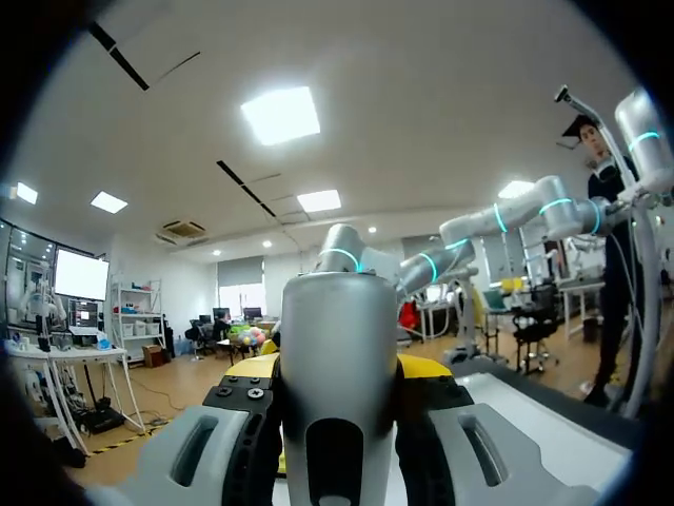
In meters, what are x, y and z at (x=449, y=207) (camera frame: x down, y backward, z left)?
(-1.081, -4.031, -2.147)

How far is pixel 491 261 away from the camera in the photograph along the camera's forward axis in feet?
15.261

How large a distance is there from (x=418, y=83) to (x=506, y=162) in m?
2.106

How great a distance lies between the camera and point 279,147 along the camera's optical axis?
2.039 meters

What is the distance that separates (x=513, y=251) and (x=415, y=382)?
5549 millimetres

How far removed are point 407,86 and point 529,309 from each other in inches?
88.15

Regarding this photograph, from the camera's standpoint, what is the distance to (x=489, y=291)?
2.129 metres

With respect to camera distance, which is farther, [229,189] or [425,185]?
[425,185]

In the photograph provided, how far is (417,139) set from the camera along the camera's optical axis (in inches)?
83.87

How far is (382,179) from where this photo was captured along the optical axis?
2.988 m

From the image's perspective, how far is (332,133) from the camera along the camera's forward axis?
1967 mm

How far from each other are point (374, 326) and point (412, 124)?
240.3cm

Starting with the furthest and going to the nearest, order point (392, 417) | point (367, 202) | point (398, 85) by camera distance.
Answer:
1. point (367, 202)
2. point (398, 85)
3. point (392, 417)

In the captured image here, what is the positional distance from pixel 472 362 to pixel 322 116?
2.106 meters

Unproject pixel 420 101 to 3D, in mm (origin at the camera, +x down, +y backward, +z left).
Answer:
(-1456, -1565, -717)

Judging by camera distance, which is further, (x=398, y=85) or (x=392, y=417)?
(x=398, y=85)

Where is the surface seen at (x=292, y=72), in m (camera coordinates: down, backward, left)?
(-1.403, -1.183, 0.372)

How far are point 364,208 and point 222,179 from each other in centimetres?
243.8

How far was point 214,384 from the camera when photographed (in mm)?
2384

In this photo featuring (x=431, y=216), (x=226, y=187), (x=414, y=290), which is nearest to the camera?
(x=414, y=290)

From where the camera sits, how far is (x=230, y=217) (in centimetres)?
343.2

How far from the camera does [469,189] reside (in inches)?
129.72

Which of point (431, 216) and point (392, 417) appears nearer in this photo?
point (392, 417)
